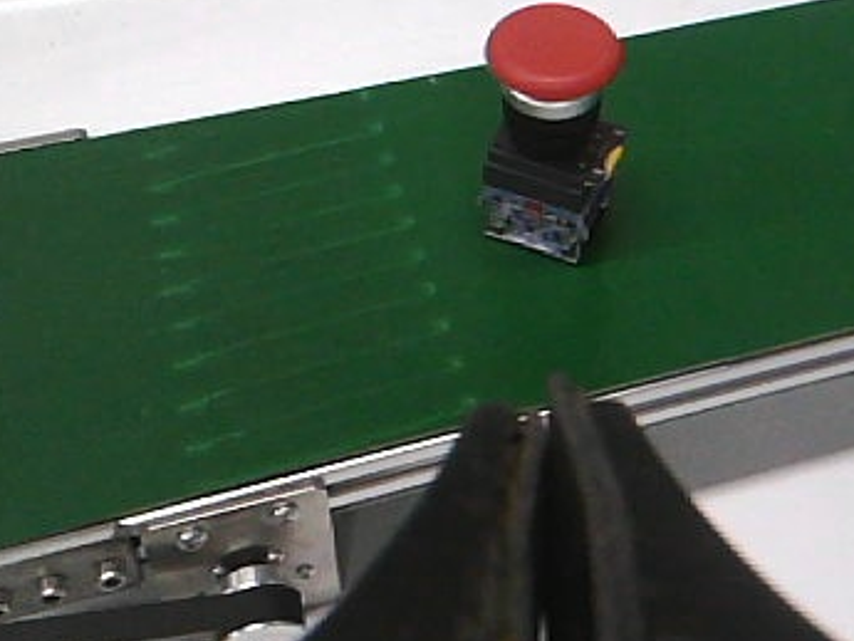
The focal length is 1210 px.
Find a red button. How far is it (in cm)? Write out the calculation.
Pixel: (550, 50)
Edge pixels: (486, 51), (625, 51)
Apparent size = 625 - 486 = 139 px
True size ~ 3.8 cm
Depth = focal length * true size / apparent size = 1210 * 3.8 / 139 = 33.1 cm
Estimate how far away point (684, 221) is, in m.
0.395
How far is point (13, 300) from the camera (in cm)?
36.7
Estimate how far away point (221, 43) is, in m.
0.552
